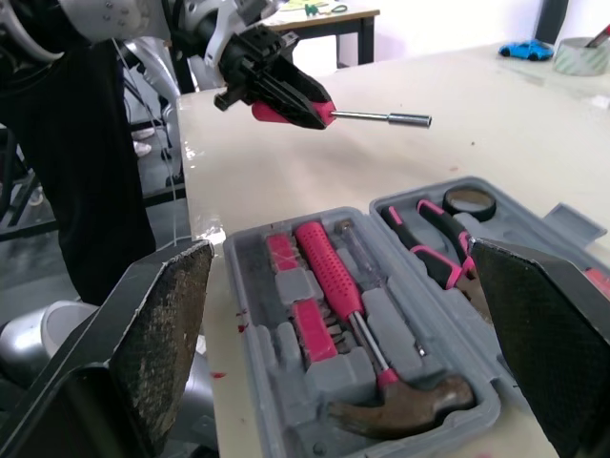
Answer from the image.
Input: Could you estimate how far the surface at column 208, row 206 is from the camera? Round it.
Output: 15 inches
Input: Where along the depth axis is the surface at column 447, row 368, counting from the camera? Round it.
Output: 8 inches
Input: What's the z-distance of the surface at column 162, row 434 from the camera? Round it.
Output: 3 inches
